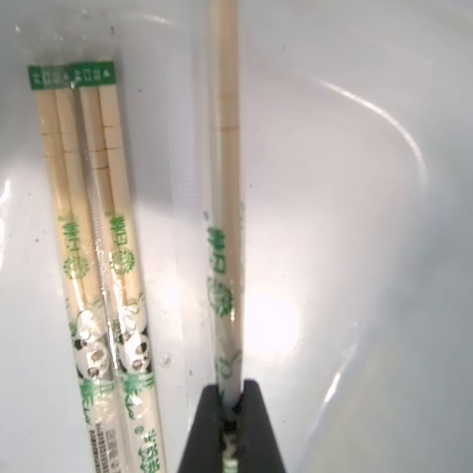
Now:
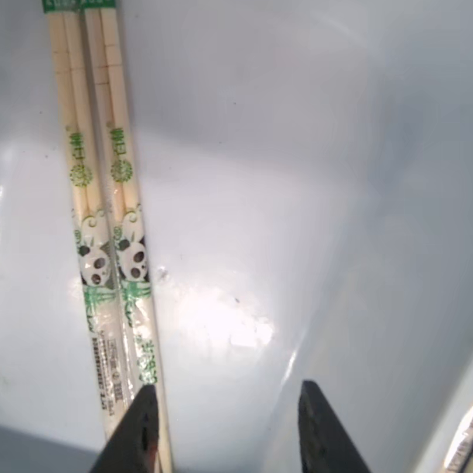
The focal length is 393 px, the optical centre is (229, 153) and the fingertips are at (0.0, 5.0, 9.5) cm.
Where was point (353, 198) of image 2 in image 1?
[379, 281]
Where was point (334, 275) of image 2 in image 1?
[356, 359]
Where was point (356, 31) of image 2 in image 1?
[388, 113]
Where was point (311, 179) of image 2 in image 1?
[331, 255]
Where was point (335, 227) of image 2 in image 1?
[359, 310]
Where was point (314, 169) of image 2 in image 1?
[334, 245]
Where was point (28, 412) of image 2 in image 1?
out of view
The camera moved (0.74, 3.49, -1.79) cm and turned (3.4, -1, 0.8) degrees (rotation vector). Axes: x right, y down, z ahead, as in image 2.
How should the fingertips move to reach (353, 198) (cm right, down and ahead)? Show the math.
Same point in image 1: (379, 281)
Lens distortion: small
Without the rotation = (379, 281) rotated by (-3.4, 1, -0.8) degrees = (392, 306)
Parallax in y = 306 - 198 = 108 px
Pixels from centre = 306 - 153 = 153 px
Depth = (focal length × move down - pixels from centre × move ahead) / parallax = (393 × 3.49 - 153 × (-1.79)) / 108 = (1371.57 - (-273.87)) / 108 = 1645.44 / 108 = 15.2 cm
Right of the camera = (x - centre x) × depth / focal length = (353 - 229) × 15.2 / 393 = 4.8 cm
Down from the camera = (y - centre y) × depth / focal length = (198 - 153) × 15.2 / 393 = 1.7 cm
From the fingertips = (right, down, depth) - fingertips = (4.8, 1.7, 15.2) - (0.0, 5.0, 9.5) = (4.8, -3.3, 5.7) cm
If I closed now, would that point be between the fingertips? no
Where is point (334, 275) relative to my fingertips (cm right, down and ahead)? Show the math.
Same point in image 1: (356, 359)
Lens distortion: small
Without the rotation = (356, 359) rotated by (-3.4, 1, -0.8) degrees = (371, 389)
Parallax in y = 389 - 275 = 114 px
Pixels from centre = 389 - 153 = 236 px
Depth = (focal length × move down - pixels from centre × move ahead) / parallax = (393 × 3.49 - 236 × (-1.79)) / 114 = (1371.57 - (-422.44)) / 114 = 1794.01 / 114 = 15.7 cm
Right of the camera ≈ 4.2 cm
Down from the camera ≈ 4.5 cm
From the fingertips = (right, down, depth) - fingertips = (4.2, 4.5, 15.7) - (0.0, 5.0, 9.5) = (4.2, -0.5, 6.2) cm
If I closed now, would that point be between the fingertips? no
